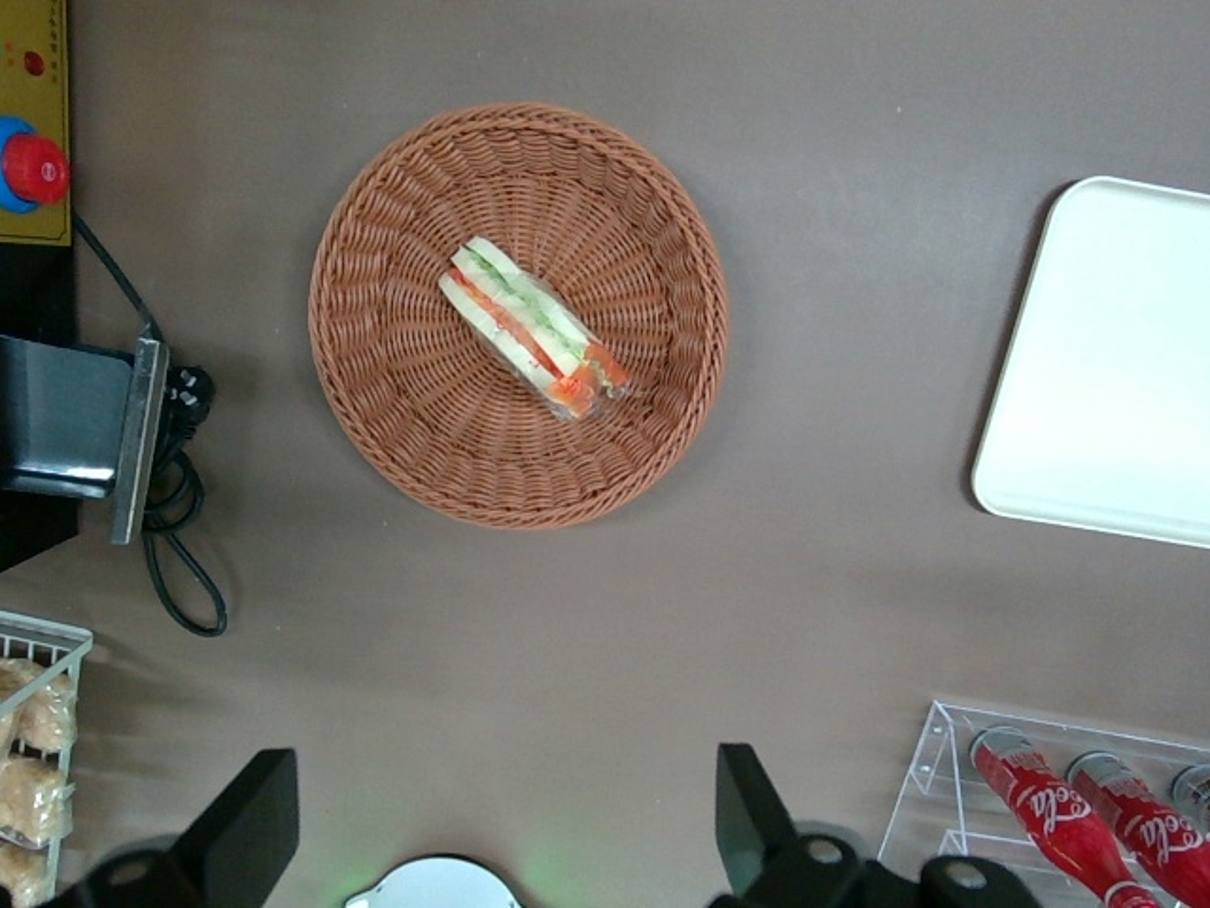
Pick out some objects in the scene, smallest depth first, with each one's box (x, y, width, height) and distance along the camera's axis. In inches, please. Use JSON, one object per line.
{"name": "wrapped sandwich", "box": [439, 236, 191, 184], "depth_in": 18.8}
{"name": "red emergency stop button", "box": [0, 134, 70, 70], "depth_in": 19.3}
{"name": "red soda bottle", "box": [1066, 753, 144, 155], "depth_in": 20.9}
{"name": "brown wicker basket", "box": [310, 104, 416, 424], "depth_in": 21.2}
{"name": "red soda bottle", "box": [970, 726, 191, 182], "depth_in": 21.6}
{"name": "white tray", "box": [972, 176, 238, 371], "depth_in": 23.2}
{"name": "packaged bread", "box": [0, 658, 76, 95], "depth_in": 23.2}
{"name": "white wire basket", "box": [0, 611, 93, 271], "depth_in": 23.9}
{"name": "clear plastic bin", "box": [879, 702, 331, 206], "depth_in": 26.3}

